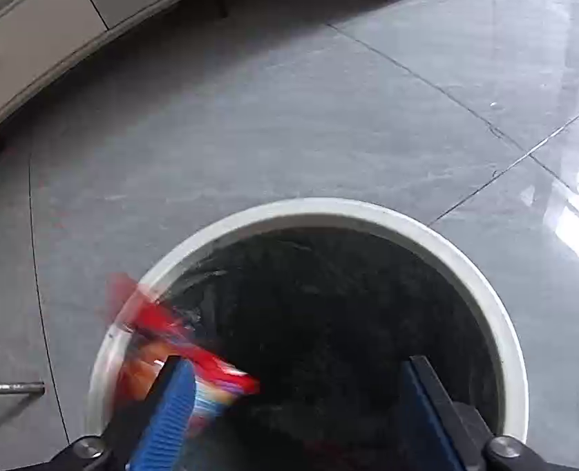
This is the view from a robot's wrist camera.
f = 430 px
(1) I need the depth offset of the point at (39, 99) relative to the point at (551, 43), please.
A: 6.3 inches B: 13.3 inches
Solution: B: 13.3 inches
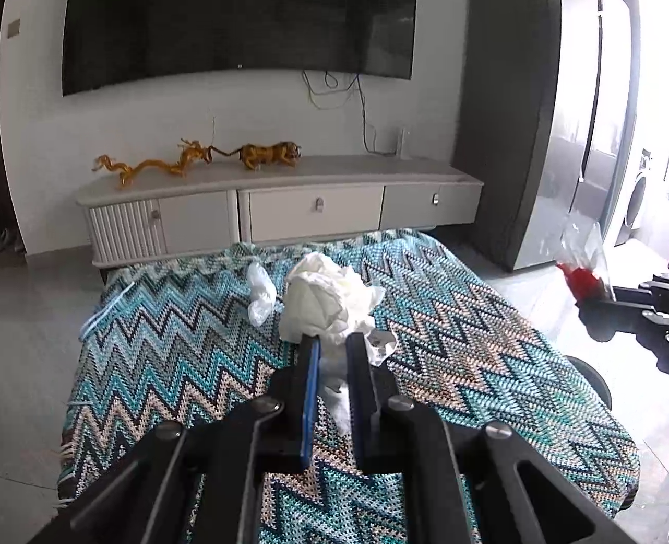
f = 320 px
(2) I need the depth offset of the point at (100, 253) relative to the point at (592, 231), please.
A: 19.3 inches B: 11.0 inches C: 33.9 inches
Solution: C: 33.9 inches
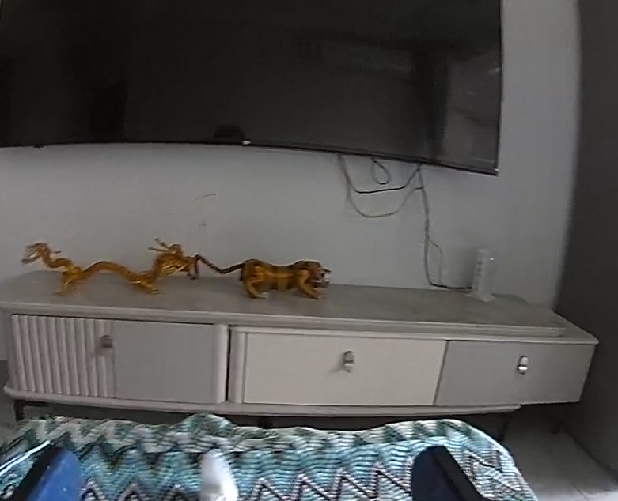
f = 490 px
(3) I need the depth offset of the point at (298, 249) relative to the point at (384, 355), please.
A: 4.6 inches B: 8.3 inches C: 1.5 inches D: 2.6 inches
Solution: B: 8.3 inches
